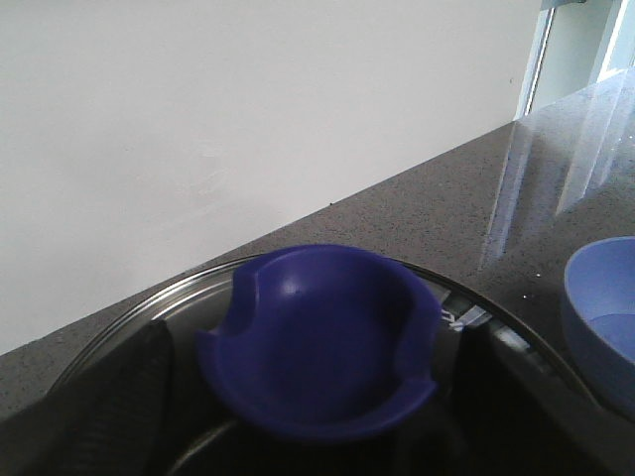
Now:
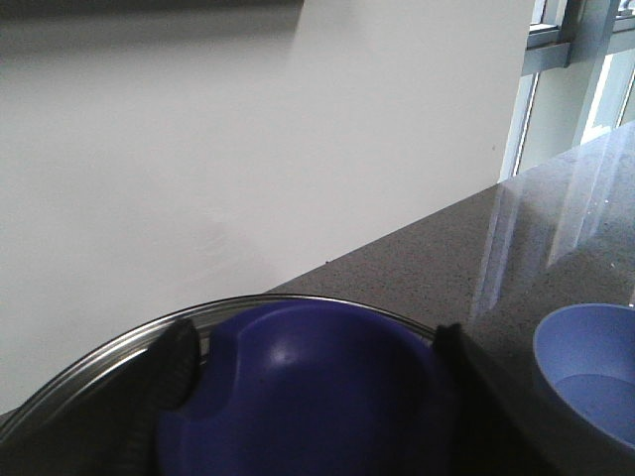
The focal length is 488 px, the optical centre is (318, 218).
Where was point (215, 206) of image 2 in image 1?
[206, 137]
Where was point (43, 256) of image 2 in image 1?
[9, 189]
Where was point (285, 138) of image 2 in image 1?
[282, 59]
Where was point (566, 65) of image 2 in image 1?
[582, 1]
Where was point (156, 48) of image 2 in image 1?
out of view
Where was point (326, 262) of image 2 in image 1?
[330, 204]
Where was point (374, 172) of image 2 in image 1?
[382, 103]
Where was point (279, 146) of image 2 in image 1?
[275, 68]
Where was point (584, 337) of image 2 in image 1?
[617, 274]
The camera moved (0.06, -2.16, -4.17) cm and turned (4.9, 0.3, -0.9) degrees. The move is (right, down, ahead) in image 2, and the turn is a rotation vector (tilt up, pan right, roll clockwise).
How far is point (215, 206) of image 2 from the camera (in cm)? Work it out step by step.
Match in image 1: (206, 137)
Lens distortion: small
Without the rotation = (206, 137) rotated by (-4.9, -0.3, 0.9) degrees = (205, 178)
Shift in y = 178 − 206 = -28 px
Pixels from centre = 178 − 218 = -40 px
Depth = (focal length × move down − pixels from centre × move ahead) ÷ shift = (488 × (-2.16) − (-40) × (-4.17)) ÷ (-28) = (-1054.08 − 166.8) ÷ (-28) = -1220.88 ÷ (-28) = 43.6 cm
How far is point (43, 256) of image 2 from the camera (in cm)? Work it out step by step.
Match in image 1: (9, 189)
Lens distortion: small
Without the rotation = (9, 189) rotated by (-4.9, -0.3, 0.9) degrees = (6, 226)
Shift in x = 6 − 43 = -37 px
Pixels from centre = 6 − 318 = -312 px
Depth = (focal length × move right − pixels from centre × move ahead) ÷ shift = (488 × 0.06 − (-312) × (-4.17)) ÷ (-37) = (29.28 − 1301.04) ÷ (-37) = -1271.76 ÷ (-37) = 34.4 cm
